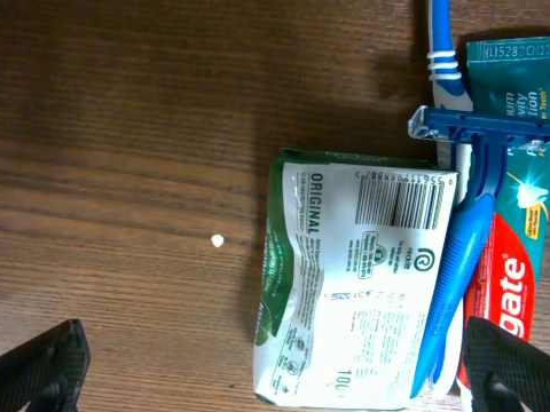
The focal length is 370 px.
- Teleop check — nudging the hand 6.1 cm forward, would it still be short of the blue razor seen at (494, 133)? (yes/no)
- no
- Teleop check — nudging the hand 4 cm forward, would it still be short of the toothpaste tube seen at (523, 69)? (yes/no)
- yes
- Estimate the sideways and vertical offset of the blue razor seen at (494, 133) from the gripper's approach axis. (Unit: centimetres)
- right 6.7 cm, up 4.5 cm
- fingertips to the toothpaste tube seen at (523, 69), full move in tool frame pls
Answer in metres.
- right 0.082 m, up 0.062 m, forward 0.055 m
